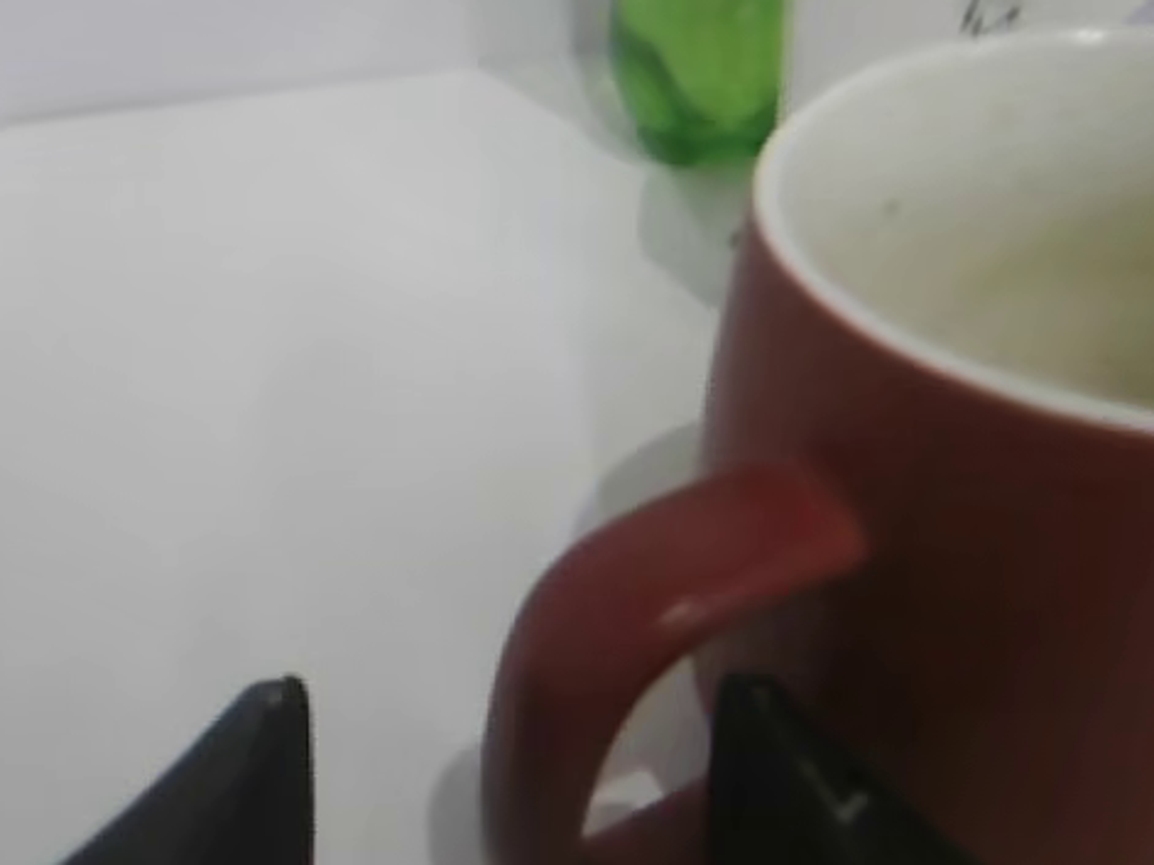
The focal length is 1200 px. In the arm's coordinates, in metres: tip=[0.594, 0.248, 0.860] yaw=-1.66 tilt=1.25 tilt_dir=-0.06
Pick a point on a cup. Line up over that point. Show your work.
Cup: pixel (969, 518)
Spot straight below the gripper: (503, 798)
Gap right in the picture: about 0.038 m
Gap up in the picture: about -0.001 m
Picture right, in the arm's axes = (cos(yaw), sin(yaw)) = (cos(-1.66), sin(-1.66)) = (-0.089, -0.996)
Picture up, in the arm's axes = (-sin(yaw), cos(yaw)) = (0.996, -0.089)
Move = gap right * picture right + gap up * picture up = 0.038 * (-0.089, -0.996) + (-0.001) * (0.996, -0.089) = (-0.004, -0.038) m
New position = tip + move = (0.594, 0.248) + (-0.004, -0.038) = (0.590, 0.210) m
Length of the move = sqrt((-0.004)^2 + (-0.038)^2) = 0.038 m
Lined up to begin with (within 0.02 m)? 0.038 >= 0.02, so no
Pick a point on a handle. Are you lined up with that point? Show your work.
Handle: pixel (728, 545)
Spot straight below the gripper: (503, 798)
Gap right in the picture: about 0.021 m
Gap up in the picture: about 0.003 m
Picture right, in the arm's axes = (cos(yaw), sin(yaw)) = (cos(-1.66), sin(-1.66)) = (-0.089, -0.996)
Picture up, in the arm's axes = (-sin(yaw), cos(yaw)) = (0.996, -0.089)
Move = gap right * picture right + gap up * picture up = 0.021 * (-0.089, -0.996) + 0.003 * (0.996, -0.089) = (0.001, -0.021) m
New position = tip + move = (0.594, 0.248) + (0.001, -0.021) = (0.595, 0.227) m
Length of the move = sqrt(0.001^2 + (-0.021)^2) = 0.021 m
Lined up (within 0.02 m)? 0.021 >= 0.02, so no
